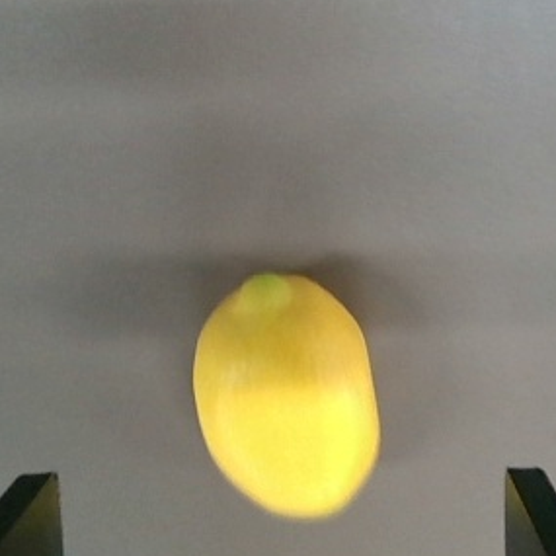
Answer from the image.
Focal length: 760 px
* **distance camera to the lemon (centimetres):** 24.0
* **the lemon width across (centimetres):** 6.0
